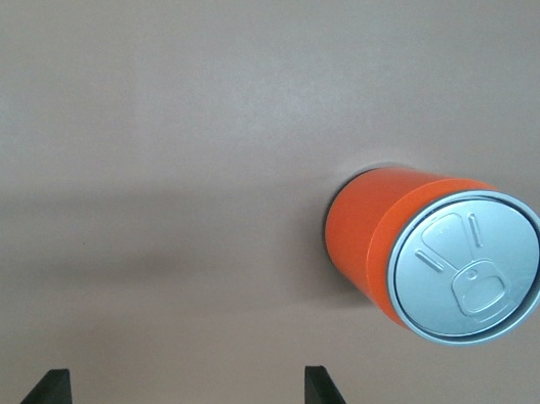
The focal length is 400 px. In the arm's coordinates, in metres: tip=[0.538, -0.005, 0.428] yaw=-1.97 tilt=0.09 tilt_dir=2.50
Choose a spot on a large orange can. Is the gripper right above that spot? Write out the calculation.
Large orange can: pixel (439, 248)
Where the gripper would land: (210, 208)
Offset right in the image ≈ 0.230 m
Offset up in the image ≈ -0.009 m
Image right, in the arm's axes = (cos(yaw), sin(yaw)) = (cos(-1.97), sin(-1.97)) = (-0.389, -0.921)
Image up, in the arm's axes = (-sin(yaw), cos(yaw)) = (0.921, -0.389)
Move = offset right × image right + offset up × image up = 0.230 × (-0.389, -0.921) + (-0.009) × (0.921, -0.389) = (-0.098, -0.208) m
Target = tip + move = (0.538, -0.005) + (-0.098, -0.208) = (0.440, -0.213) m
Length of the move = √((-0.098)² + (-0.208)²) = 0.230 m
Lined up (within 0.02 m)? 0.230 ≥ 0.02, so no
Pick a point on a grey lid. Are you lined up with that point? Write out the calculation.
Grey lid: pixel (463, 280)
Where the gripper would land: (210, 208)
Offset right in the image ≈ 0.258 m
Offset up in the image ≈ -0.044 m
Image right, in the arm's axes = (cos(yaw), sin(yaw)) = (cos(-1.97), sin(-1.97)) = (-0.389, -0.921)
Image up, in the arm's axes = (-sin(yaw), cos(yaw)) = (0.921, -0.389)
Move = offset right × image right + offset up × image up = 0.258 × (-0.389, -0.921) + (-0.044) × (0.921, -0.389) = (-0.141, -0.221) m
Target = tip + move = (0.538, -0.005) + (-0.141, -0.221) = (0.397, -0.226) m
Length of the move = √((-0.141)² + (-0.221)²) = 0.262 m
Lined up (within 0.02 m)? 0.262 ≥ 0.02, so no
